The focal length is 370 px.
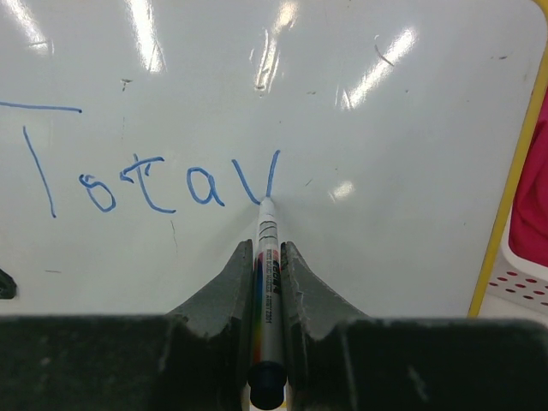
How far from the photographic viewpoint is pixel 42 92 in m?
0.20

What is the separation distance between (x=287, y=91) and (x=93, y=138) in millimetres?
113

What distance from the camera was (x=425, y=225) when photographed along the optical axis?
204 millimetres

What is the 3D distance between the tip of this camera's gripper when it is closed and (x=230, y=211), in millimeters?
71

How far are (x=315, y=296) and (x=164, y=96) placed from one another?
147 millimetres

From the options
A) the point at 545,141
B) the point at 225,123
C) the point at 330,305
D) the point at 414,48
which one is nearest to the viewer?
the point at 330,305

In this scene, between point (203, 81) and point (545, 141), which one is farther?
point (545, 141)

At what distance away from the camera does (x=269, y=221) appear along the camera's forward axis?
16.4 centimetres

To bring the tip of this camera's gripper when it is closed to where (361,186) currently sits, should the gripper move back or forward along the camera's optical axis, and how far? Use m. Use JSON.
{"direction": "forward", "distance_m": 0.049}

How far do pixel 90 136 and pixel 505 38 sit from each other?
21.9 cm

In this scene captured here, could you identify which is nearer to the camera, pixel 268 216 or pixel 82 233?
pixel 268 216

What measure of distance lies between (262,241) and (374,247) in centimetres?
9.6

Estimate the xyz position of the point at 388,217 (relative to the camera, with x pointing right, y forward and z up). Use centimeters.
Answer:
(6.3, 20.4, -0.7)

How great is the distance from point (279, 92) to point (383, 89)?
0.05 meters

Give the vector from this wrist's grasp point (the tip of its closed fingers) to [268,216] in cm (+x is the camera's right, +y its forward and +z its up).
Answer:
(0.0, 2.4, 1.2)

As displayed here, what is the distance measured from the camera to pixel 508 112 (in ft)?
0.60

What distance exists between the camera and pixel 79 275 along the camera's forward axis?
249mm

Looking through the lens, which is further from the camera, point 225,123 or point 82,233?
point 82,233

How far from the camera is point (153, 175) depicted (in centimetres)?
21.3

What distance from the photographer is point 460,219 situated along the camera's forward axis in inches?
7.98

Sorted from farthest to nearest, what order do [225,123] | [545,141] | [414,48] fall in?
1. [545,141]
2. [225,123]
3. [414,48]

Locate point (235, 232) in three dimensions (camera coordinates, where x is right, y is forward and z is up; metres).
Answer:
(-0.023, 0.221, -0.016)

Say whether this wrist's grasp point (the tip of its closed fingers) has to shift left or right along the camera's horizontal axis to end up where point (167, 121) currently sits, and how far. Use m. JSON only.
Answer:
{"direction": "left", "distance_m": 0.055}

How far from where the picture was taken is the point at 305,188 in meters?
0.20

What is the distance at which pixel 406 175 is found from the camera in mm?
193

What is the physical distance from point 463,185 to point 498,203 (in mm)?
27

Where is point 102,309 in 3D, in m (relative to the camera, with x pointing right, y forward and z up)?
(-0.122, 0.260, -0.074)
